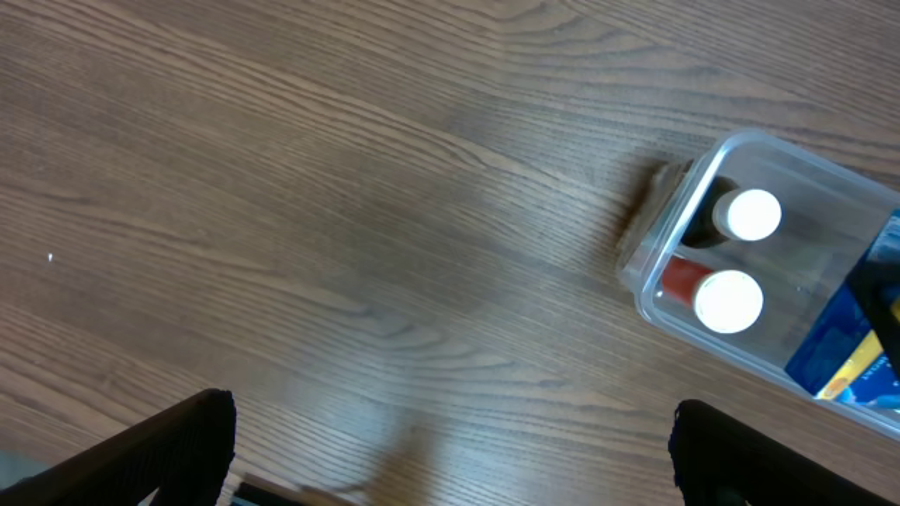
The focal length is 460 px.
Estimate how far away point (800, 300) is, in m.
0.371
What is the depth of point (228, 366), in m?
0.413
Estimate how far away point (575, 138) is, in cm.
37.0
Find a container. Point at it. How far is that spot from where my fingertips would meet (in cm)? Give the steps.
Where the fingertips would meet: at (447, 416), depth ≈ 9.5 cm
Container: at (838, 205), depth ≈ 33.5 cm
Forward = object depth - fingertip depth = 33.5 - 9.5 = 24.0 cm
Right of the fingertips ≈ 28.8 cm
Down from the fingertips ≈ -7.0 cm
Straight-line distance = √(forward² + right² + down²) = √(24.0² + 28.8² + (-7.0)²) = 38.1 cm
